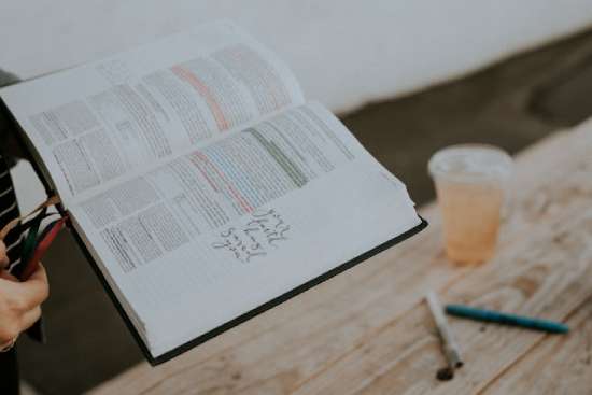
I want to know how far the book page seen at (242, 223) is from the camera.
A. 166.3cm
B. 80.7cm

B

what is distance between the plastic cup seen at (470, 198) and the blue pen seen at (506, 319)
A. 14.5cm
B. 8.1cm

A

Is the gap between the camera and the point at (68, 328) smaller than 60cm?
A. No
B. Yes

A

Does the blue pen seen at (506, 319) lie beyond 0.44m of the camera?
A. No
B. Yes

B

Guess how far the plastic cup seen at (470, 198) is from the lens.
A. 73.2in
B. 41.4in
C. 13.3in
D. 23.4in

B

